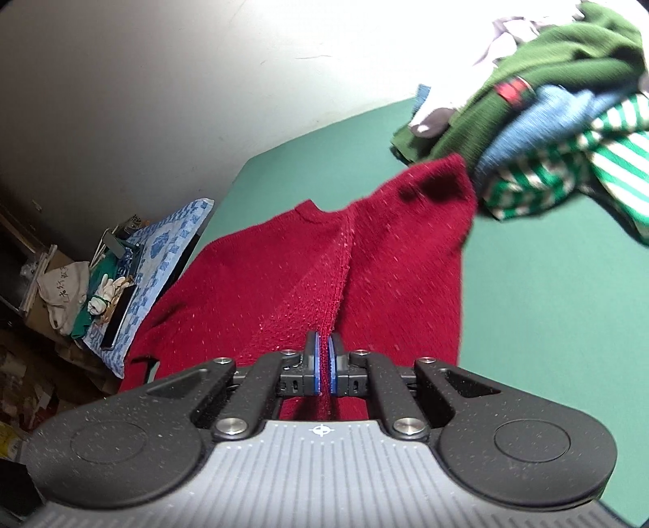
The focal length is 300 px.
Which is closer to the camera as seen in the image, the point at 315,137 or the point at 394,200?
the point at 394,200

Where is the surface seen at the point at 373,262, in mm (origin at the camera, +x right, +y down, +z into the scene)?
(43, -1, 248)

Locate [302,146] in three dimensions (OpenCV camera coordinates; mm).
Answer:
(-35, -213, 520)

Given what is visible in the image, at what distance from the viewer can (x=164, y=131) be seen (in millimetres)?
616

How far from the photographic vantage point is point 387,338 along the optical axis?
204 mm

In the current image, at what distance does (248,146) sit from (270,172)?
0.150 metres

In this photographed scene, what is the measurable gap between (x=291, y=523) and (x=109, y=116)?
904 millimetres

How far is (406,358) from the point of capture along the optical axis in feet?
0.618

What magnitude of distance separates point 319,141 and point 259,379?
48.4 centimetres

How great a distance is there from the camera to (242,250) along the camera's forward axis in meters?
0.384

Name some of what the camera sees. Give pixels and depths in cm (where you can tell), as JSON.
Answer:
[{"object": "dark red knitted sweater", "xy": [283, 284]}, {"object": "green tabletop", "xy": [547, 305], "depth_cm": 16.6}]

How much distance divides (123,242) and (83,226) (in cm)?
81.4

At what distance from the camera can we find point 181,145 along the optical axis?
64.7 cm

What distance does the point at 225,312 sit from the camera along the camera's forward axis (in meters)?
0.334

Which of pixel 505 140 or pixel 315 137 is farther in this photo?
pixel 315 137

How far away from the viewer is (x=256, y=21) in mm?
373

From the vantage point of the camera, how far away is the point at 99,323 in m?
0.646

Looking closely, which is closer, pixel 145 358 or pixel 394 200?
pixel 394 200
